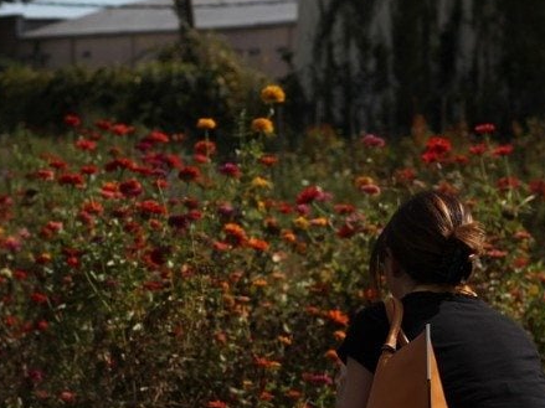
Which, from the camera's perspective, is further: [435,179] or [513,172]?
[513,172]

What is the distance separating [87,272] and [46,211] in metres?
1.55

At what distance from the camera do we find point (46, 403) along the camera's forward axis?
298 inches

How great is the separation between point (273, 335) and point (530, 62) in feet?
57.5

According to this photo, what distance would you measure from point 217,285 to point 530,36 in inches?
700

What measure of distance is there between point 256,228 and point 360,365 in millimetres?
3734

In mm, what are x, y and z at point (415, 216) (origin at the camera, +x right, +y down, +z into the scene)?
(306, 27, 4548)

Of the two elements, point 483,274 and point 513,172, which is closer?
point 483,274

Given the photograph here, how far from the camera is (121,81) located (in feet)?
107

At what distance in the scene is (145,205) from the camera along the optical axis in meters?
7.73

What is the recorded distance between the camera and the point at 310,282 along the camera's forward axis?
8447 mm

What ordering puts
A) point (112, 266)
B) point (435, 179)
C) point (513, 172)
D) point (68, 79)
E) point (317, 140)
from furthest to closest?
point (68, 79) > point (317, 140) > point (513, 172) > point (435, 179) > point (112, 266)

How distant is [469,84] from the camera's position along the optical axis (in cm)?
2612

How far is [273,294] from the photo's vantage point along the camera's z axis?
820 cm

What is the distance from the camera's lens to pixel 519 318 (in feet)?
26.5

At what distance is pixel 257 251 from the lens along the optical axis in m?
8.06

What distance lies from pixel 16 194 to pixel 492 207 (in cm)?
408

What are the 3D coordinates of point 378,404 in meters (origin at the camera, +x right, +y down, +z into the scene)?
(0.21, 0.41, 4.31)

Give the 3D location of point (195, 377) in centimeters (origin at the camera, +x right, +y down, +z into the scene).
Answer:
(-27, 62, 754)

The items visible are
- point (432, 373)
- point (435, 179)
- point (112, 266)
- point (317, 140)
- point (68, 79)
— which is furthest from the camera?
point (68, 79)

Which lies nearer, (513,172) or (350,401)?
(350,401)

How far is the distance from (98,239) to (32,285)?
0.77 metres

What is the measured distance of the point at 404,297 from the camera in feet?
15.1
